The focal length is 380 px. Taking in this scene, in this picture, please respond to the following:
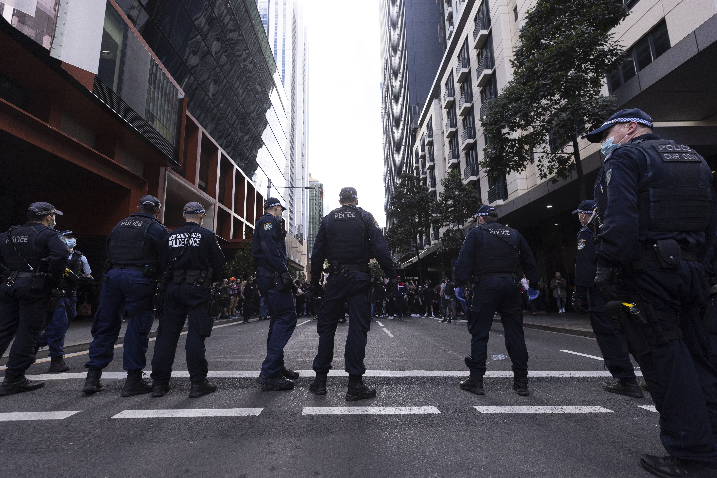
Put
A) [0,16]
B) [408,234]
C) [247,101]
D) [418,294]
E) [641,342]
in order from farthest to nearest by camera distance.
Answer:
[247,101], [408,234], [418,294], [0,16], [641,342]

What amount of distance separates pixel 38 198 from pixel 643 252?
64.1 ft

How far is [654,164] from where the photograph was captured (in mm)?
2199

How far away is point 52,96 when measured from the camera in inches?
482

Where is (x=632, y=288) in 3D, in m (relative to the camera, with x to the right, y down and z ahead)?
(1.56, 0.28, 2.18)

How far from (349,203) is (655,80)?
10881 mm

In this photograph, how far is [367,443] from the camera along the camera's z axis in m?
2.35

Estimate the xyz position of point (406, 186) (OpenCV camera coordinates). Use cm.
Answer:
(383, -420, 3034)

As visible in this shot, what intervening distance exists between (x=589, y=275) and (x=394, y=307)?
55.4 feet

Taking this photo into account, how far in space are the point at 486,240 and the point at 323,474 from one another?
289 centimetres

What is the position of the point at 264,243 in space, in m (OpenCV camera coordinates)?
(-1.02, 0.05, 4.17)

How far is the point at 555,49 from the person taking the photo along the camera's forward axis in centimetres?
1067

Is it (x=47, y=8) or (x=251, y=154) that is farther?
(x=251, y=154)

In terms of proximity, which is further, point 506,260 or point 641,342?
point 506,260

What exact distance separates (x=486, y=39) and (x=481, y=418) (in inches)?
1092

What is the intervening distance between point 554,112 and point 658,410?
11.4 meters

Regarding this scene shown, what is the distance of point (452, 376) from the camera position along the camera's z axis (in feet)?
13.9

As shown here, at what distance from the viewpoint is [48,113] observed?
12148 millimetres

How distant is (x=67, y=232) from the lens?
18.2ft

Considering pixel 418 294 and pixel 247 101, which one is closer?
pixel 418 294

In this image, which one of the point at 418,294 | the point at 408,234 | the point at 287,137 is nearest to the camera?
the point at 418,294

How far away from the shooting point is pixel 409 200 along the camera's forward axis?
29.4m

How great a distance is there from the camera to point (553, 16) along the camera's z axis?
11.3 metres
